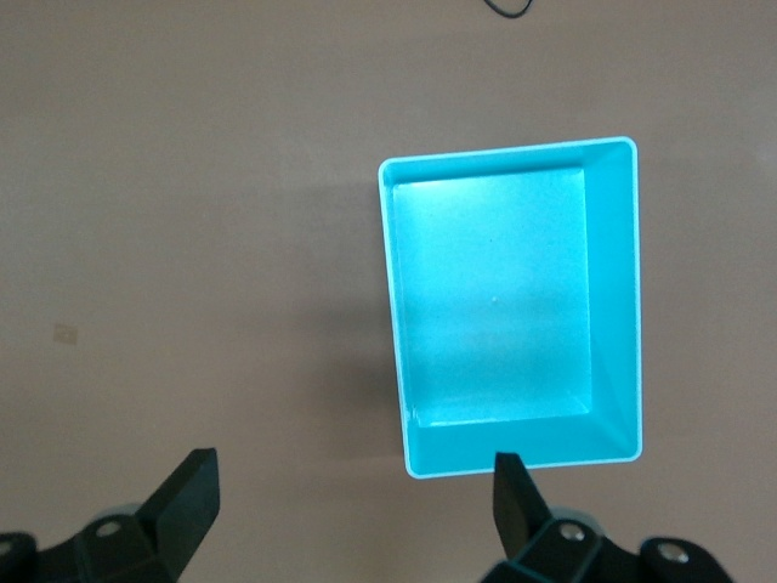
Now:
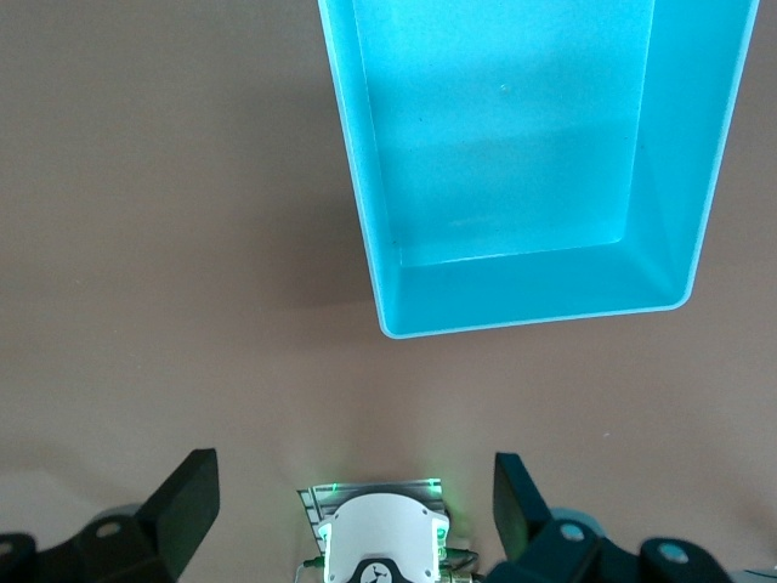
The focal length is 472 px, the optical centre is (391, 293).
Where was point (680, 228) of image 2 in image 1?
[626, 399]
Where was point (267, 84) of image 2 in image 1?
[336, 291]
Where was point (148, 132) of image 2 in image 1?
[246, 317]
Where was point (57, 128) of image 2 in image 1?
[184, 311]
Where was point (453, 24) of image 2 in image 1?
[461, 261]
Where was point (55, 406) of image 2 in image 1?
hidden
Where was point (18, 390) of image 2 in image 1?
[65, 532]
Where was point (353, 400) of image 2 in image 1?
[370, 557]
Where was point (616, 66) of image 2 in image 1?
[568, 290]
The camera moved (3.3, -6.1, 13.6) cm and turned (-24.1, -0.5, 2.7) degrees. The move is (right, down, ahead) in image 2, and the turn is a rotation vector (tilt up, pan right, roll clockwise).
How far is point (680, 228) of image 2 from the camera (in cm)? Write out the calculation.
In image 1: (626, 399)
Lens distortion: small
Corrected for the turn = (626, 399) rotated by (24.1, 0.5, -2.7) degrees = (631, 186)
Parallax in x = 631 - 680 = -49 px
Pixels from centre = 631 - 391 = 240 px
Depth = (focal length * move right - pixels from centre * move ahead) / parallax = (472 * 3.3 - 240 * 13.6) / (-49) = (1557.6 - 3264) / (-49) = -1706.4 / (-49) = 34.8 cm
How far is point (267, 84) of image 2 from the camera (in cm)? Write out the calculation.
In image 1: (336, 291)
Lens distortion: small
Corrected for the turn = (336, 291) rotated by (24.1, 0.5, -2.7) degrees = (330, 83)
Parallax in x = 330 - 267 = 63 px
Pixels from centre = 330 - 391 = -61 px
Depth = (focal length * move right - pixels from centre * move ahead) / parallax = (472 * 3.3 - (-61) * 13.6) / 63 = (1557.6 - (-829.6)) / 63 = 2387.2 / 63 = 37.9 cm
